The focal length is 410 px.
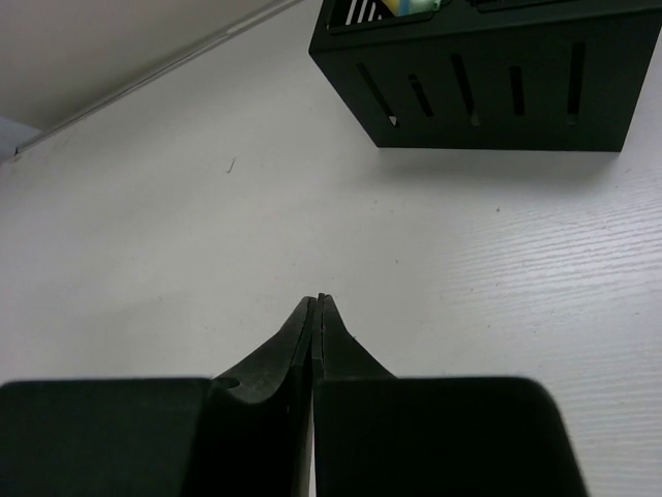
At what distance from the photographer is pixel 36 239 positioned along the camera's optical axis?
24.13 inches

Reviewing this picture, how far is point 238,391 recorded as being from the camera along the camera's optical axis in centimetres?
6.7

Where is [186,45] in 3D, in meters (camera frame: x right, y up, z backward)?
(-0.212, 0.299, -0.587)

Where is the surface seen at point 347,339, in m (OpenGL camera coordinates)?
(0.003, -0.022, -0.101)

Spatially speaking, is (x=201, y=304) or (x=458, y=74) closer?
(x=458, y=74)

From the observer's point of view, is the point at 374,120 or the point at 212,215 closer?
the point at 374,120

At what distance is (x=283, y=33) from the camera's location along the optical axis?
19.07 inches

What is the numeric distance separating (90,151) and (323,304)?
2.051 feet

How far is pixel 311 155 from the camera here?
411 mm

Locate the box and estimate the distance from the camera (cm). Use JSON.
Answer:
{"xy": [486, 74], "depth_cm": 24.2}

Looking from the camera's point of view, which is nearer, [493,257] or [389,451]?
[389,451]

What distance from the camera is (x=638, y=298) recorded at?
255 millimetres

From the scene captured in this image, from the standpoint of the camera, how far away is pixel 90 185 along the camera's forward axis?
586 millimetres

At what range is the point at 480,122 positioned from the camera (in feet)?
0.96

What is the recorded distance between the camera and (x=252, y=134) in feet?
1.50

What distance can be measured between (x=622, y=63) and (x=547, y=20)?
0.05 metres

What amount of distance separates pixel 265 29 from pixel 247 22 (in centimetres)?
4.3

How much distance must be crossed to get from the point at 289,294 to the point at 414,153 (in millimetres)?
169
